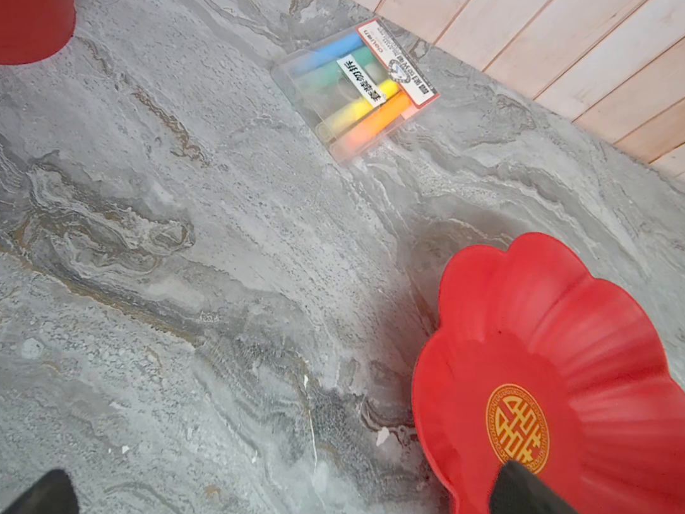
Q: The gripper must shift which way to line up with the red petal-rimmed fruit bowl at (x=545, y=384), left or right?
A: Right.
Q: How far past the fingertips, in the pointing direction, is the gold emblem in millimeters?
A: 159 mm.
Q: So how far away from us is the red petal-rimmed fruit bowl in this picture in millimeters?
A: 332 mm.
Q: Horizontal alignment with the gold emblem requires moving which way, left or right?
A: Right.
